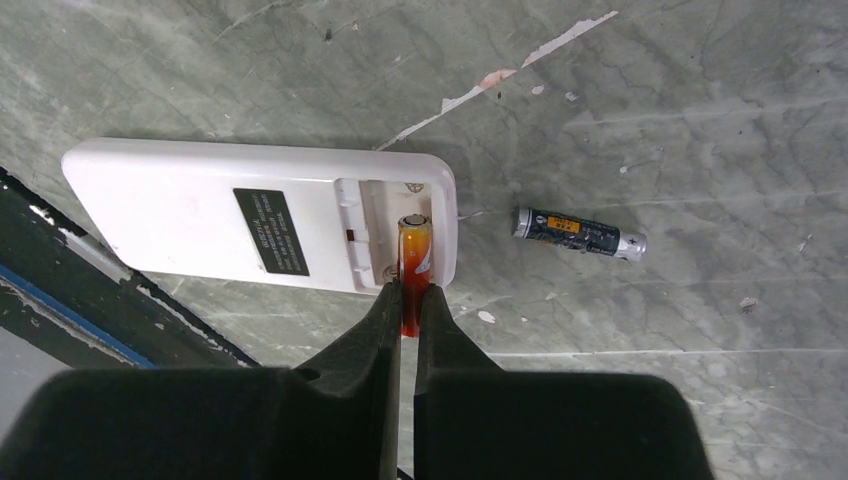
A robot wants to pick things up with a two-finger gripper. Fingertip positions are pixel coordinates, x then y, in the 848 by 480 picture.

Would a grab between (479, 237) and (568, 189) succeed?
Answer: No

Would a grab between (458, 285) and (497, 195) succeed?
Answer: No

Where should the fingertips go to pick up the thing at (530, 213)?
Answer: [[561, 260], [594, 186]]

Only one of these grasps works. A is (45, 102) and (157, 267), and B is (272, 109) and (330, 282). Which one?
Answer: B

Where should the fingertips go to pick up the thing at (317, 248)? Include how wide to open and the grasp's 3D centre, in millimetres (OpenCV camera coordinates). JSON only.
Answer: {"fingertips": [[216, 93], [273, 286]], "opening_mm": 84, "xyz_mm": [-66, -12, 157]}

